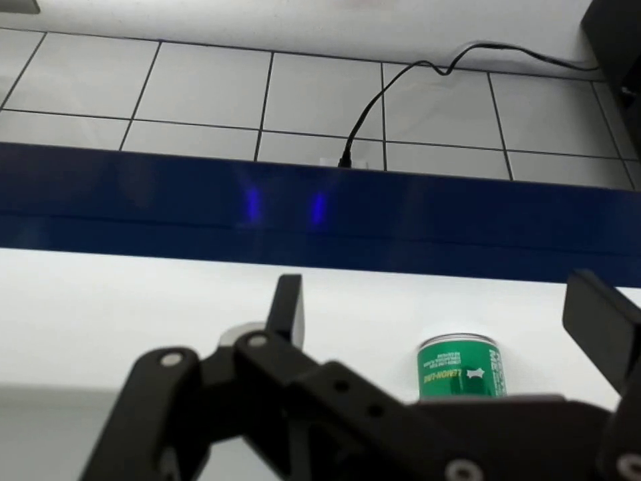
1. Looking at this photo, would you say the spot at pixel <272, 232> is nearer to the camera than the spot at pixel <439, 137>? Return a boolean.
True
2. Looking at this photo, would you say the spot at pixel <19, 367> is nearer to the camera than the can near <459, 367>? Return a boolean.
False
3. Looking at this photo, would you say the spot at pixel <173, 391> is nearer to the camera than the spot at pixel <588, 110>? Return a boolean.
True
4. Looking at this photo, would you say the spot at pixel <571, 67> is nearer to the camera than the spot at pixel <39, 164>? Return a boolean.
False
